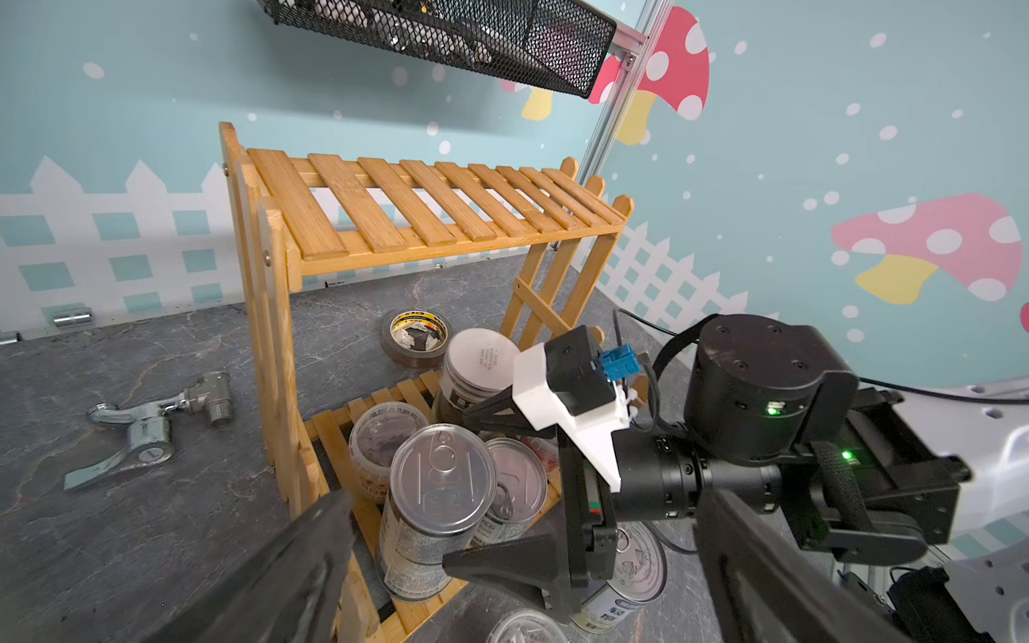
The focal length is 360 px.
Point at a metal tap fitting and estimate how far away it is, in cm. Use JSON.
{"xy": [148, 449], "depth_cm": 30.4}
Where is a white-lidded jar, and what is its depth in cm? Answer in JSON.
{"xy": [391, 420], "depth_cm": 33.0}
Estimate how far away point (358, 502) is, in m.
0.331
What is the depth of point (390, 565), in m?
0.265
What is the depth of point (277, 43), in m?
0.383
